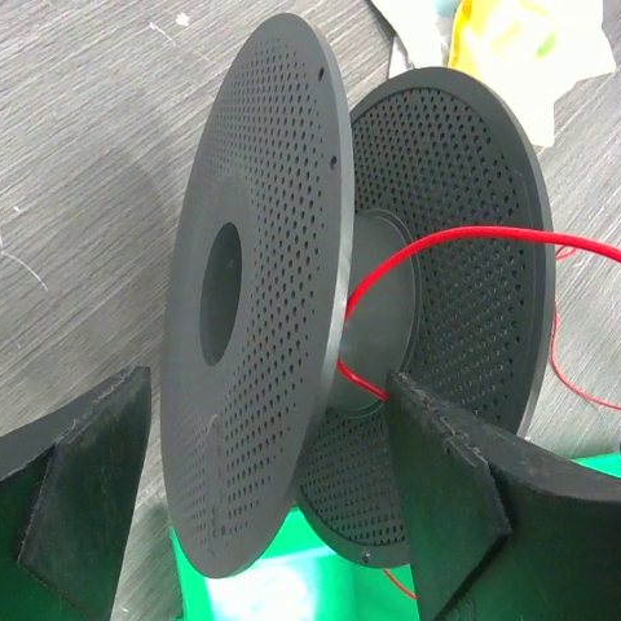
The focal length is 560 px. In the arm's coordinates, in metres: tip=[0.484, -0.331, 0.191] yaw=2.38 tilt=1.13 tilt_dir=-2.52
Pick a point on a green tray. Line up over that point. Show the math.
Green tray: at (300, 585)
Where the gripper would land: (266, 380)
Offset right in the picture ~ 0.085 m
Offset up in the picture ~ -0.096 m
Picture right, in the arm's axes = (cos(yaw), sin(yaw)) = (cos(2.38), sin(2.38)) = (-0.724, 0.690)
Picture up, in the arm's axes = (-sin(yaw), cos(yaw)) = (-0.690, -0.724)
Move = offset right * picture right + offset up * picture up = 0.085 * (-0.724, 0.690) + (-0.096) * (-0.690, -0.724) = (0.005, 0.128) m
New position = tip + move = (0.484, -0.331) + (0.005, 0.128) = (0.489, -0.203) m
Distance to move = sqrt(0.005**2 + 0.128**2) = 0.128 m
Already lined up (within 0.02 m)? 0.128 >= 0.02, so no
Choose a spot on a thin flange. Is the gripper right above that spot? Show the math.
Thin flange: at (258, 285)
Where the gripper would land: (266, 380)
Offset right in the picture ~ 0.000 m
Offset up in the picture ~ 0.028 m
Picture right, in the arm's axes = (cos(yaw), sin(yaw)) = (cos(2.38), sin(2.38)) = (-0.724, 0.690)
Picture up, in the arm's axes = (-sin(yaw), cos(yaw)) = (-0.690, -0.724)
Move = offset right * picture right + offset up * picture up = 0.000 * (-0.724, 0.690) + 0.028 * (-0.690, -0.724) = (-0.019, -0.020) m
New position = tip + move = (0.484, -0.331) + (-0.019, -0.020) = (0.465, -0.351) m
Distance to move = sqrt((-0.019)**2 + (-0.020)**2) = 0.028 m
Lined up (within 0.02 m)? 0.028 >= 0.02, so no
